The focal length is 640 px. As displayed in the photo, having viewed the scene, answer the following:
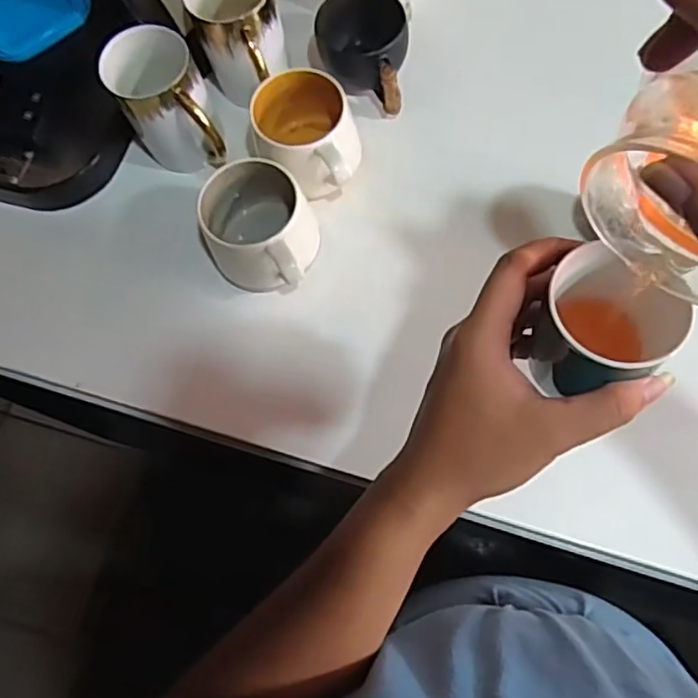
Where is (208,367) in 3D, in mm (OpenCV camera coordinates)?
(-115, 16, 541)

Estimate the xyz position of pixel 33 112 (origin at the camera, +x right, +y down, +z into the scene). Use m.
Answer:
(-0.269, -0.203, 0.574)

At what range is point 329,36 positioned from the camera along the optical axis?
1.870 feet

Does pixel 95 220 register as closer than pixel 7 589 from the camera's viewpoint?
Yes

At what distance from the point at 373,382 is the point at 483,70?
31.2 cm

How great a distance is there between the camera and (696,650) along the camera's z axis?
1180 millimetres

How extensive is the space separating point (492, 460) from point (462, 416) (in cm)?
2.5

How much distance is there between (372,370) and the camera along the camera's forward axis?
510mm

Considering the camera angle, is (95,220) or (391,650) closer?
(391,650)

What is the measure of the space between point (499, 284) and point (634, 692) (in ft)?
0.65

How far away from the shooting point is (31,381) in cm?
56.4

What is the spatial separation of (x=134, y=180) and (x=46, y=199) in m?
0.08

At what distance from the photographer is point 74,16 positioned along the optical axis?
59.1cm

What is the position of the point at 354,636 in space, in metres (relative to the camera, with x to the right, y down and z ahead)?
(0.003, 0.141, 0.314)

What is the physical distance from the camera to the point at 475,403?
0.30 meters

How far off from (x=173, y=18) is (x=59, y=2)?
0.11 meters

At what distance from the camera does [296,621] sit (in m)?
0.32

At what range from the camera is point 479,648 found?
0.32 metres

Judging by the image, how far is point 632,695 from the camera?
0.28 meters

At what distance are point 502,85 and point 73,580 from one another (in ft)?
4.24

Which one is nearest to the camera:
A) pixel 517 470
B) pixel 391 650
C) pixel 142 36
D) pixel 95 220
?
pixel 517 470

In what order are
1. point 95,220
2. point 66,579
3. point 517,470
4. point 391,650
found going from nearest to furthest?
point 517,470
point 391,650
point 95,220
point 66,579

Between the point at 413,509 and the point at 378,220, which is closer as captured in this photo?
the point at 413,509
